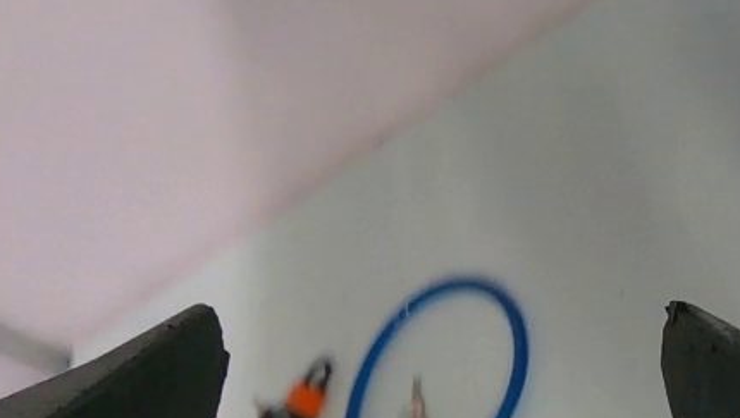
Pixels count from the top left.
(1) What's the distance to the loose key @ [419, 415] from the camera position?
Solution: approximately 24.5 inches
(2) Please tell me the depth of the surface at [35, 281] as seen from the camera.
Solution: approximately 40.7 inches
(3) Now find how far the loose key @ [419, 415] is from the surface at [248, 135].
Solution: approximately 16.0 inches
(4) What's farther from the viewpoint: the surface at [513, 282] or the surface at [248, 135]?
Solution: the surface at [248, 135]
